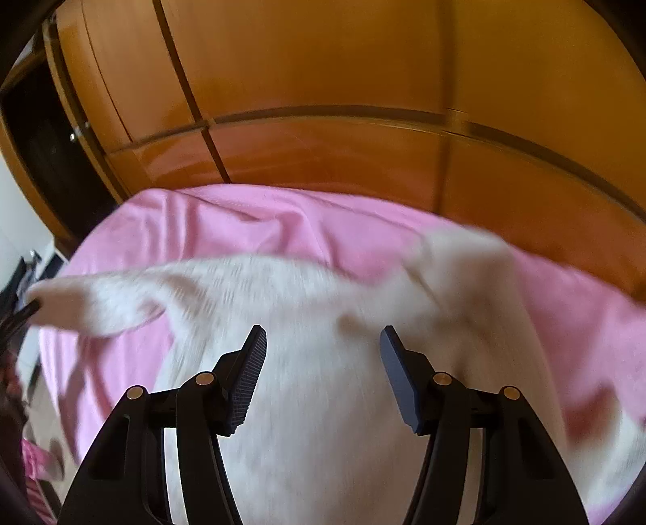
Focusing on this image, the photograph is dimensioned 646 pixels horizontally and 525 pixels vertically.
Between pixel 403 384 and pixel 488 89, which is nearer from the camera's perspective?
pixel 403 384

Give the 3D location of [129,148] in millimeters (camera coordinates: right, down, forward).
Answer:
(-592, -373, 522)

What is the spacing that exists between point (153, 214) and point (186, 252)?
207 mm

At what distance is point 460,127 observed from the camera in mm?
195

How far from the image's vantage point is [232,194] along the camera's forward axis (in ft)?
1.339

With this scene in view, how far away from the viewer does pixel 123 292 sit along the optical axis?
0.337 m

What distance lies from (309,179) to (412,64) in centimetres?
23.8

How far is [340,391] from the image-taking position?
18.3cm

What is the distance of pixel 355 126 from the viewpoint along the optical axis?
25.7 cm

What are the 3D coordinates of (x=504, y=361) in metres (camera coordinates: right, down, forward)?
(0.181, 0.091, 0.188)

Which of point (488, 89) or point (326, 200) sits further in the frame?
point (326, 200)

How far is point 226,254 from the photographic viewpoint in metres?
0.336

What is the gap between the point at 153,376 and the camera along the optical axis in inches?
9.85

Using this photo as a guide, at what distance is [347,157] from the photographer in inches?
11.91

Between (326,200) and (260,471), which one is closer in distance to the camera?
(260,471)

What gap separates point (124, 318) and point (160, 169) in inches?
17.37

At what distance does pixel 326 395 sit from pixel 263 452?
7.9cm

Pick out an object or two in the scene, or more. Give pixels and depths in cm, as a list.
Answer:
- pink sheet (242, 218): 36.0 cm
- garment (250, 283): 27.0 cm
